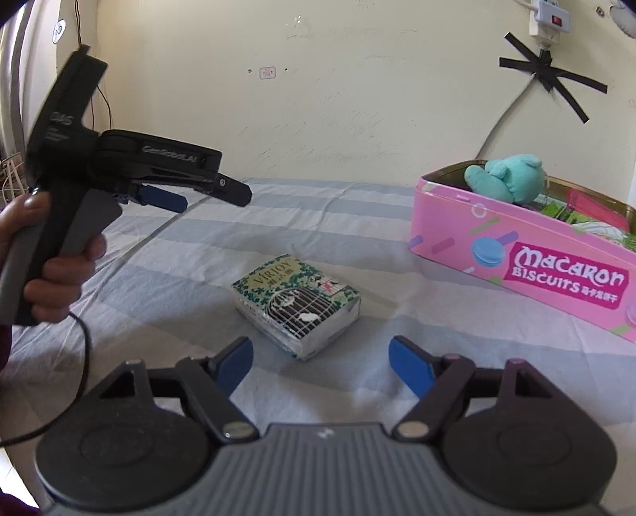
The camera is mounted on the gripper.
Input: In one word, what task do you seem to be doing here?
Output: Grasping
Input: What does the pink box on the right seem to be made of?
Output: It seems to be made of cardboard.
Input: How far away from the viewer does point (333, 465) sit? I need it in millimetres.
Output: 47
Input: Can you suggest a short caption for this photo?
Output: Robot gripper nearing a tissue pack
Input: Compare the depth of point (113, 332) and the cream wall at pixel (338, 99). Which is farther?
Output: cream wall at pixel (338, 99)
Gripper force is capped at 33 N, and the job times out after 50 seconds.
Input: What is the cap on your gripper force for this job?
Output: My gripper force is capped at 33 N.
